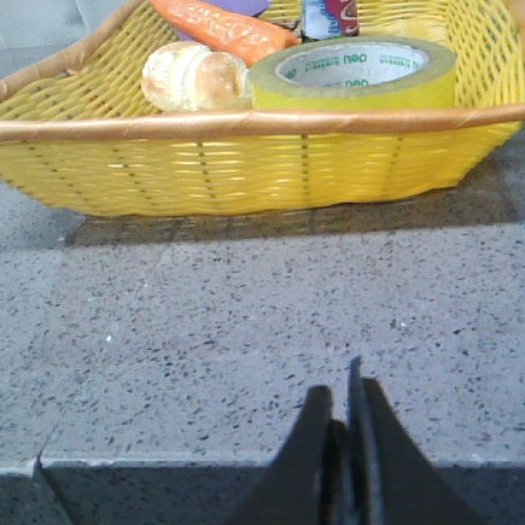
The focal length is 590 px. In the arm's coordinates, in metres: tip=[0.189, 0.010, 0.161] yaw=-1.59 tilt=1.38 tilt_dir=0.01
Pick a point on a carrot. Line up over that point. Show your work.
Carrot: pixel (243, 35)
Going straight down, the gripper lands: below the picture
Gap right in the picture: about -0.069 m
Gap up in the picture: about 0.367 m
Picture right, in the arm's axes = (cos(yaw), sin(yaw)) = (cos(-1.59), sin(-1.59)) = (-0.019, -1.000)
Picture up, in the arm's axes = (-sin(yaw), cos(yaw)) = (1.000, -0.019)
Move = gap right * picture right + gap up * picture up = -0.069 * (-0.019, -1.000) + 0.367 * (1.000, -0.019) = (0.368, 0.062) m
New position = tip + move = (0.189, 0.010) + (0.368, 0.062) = (0.557, 0.072) m
Distance to move = sqrt(0.368^2 + 0.062^2) = 0.373 m
Lined up before the move (within 0.02 m)? 0.373 >= 0.02, so no
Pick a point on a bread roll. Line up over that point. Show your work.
Bread roll: pixel (186, 75)
Going straight down, the gripper lands: below the picture
Gap right in the picture: about -0.099 m
Gap up in the picture: about 0.306 m
Picture right, in the arm's axes = (cos(yaw), sin(yaw)) = (cos(-1.59), sin(-1.59)) = (-0.019, -1.000)
Picture up, in the arm's axes = (-sin(yaw), cos(yaw)) = (1.000, -0.019)
Move = gap right * picture right + gap up * picture up = -0.099 * (-0.019, -1.000) + 0.306 * (1.000, -0.019) = (0.308, 0.093) m
New position = tip + move = (0.189, 0.010) + (0.308, 0.093) = (0.497, 0.103) m
Distance to move = sqrt(0.308^2 + 0.093^2) = 0.322 m
Lined up before the move (within 0.02 m)? 0.322 >= 0.02, so no
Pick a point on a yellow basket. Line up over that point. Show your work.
Yellow basket: pixel (65, 129)
Going straight down, the gripper lands: below the picture
Gap right in the picture: about -0.121 m
Gap up in the picture: about 0.175 m
Picture right, in the arm's axes = (cos(yaw), sin(yaw)) = (cos(-1.59), sin(-1.59)) = (-0.019, -1.000)
Picture up, in the arm's axes = (-sin(yaw), cos(yaw)) = (1.000, -0.019)
Move = gap right * picture right + gap up * picture up = -0.121 * (-0.019, -1.000) + 0.175 * (1.000, -0.019) = (0.177, 0.118) m
New position = tip + move = (0.189, 0.010) + (0.177, 0.118) = (0.366, 0.128) m
Distance to move = sqrt(0.177^2 + 0.118^2) = 0.213 m
Lined up before the move (within 0.02 m)? 0.213 >= 0.02, so no
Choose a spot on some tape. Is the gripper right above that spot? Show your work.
Tape: pixel (350, 74)
Going straight down, the gripper lands: below the picture
Gap right in the picture: about 0.005 m
Gap up in the picture: about 0.288 m
Picture right, in the arm's axes = (cos(yaw), sin(yaw)) = (cos(-1.59), sin(-1.59)) = (-0.019, -1.000)
Picture up, in the arm's axes = (-sin(yaw), cos(yaw)) = (1.000, -0.019)
Move = gap right * picture right + gap up * picture up = 0.005 * (-0.019, -1.000) + 0.288 * (1.000, -0.019) = (0.288, -0.010) m
New position = tip + move = (0.189, 0.010) + (0.288, -0.010) = (0.477, 0.000) m
Distance to move = sqrt(0.288^2 + (-0.010)^2) = 0.288 m
Lined up (within 0.02 m)? 0.288 >= 0.02, so no
